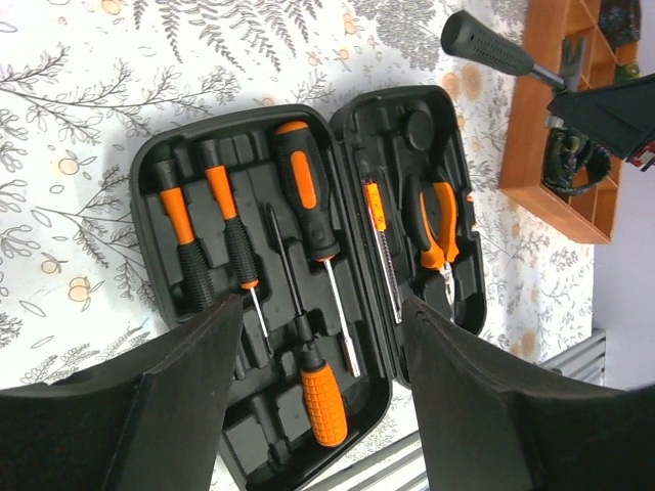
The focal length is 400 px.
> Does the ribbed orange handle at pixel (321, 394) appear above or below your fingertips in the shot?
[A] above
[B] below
B
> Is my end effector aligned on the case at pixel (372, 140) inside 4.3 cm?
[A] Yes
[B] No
B
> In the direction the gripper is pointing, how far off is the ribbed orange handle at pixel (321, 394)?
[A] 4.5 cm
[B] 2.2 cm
B
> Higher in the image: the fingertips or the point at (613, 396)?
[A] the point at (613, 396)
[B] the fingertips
B
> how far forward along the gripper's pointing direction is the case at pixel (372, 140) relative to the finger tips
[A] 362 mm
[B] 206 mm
B
